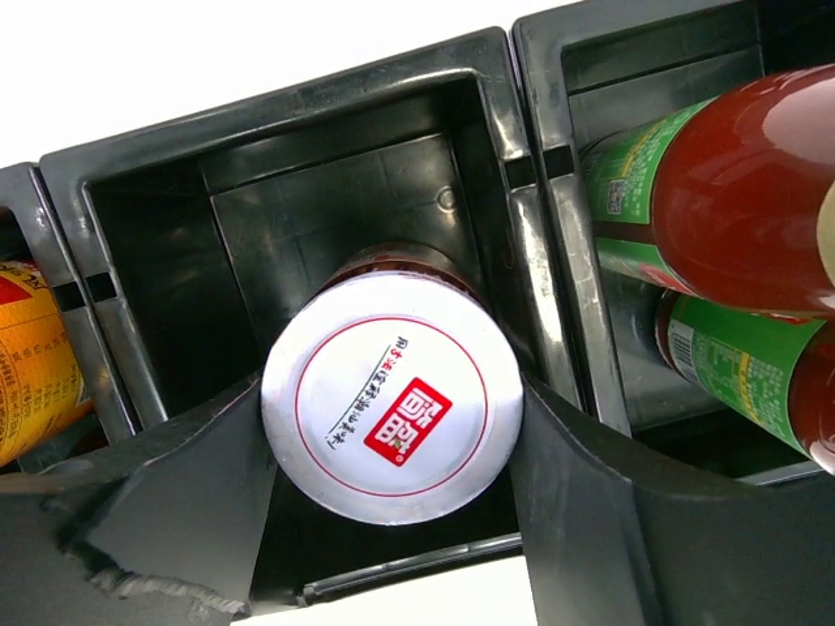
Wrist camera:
How far ahead, along the approach direction, is the black tray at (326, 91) from the gripper fingers? Answer: 38mm.
In this image, how far are the gripper's fingertips from the white-lidded jar? Answer: 32mm.
how far sideways is the black tray from the tool tip Answer: 16mm left.
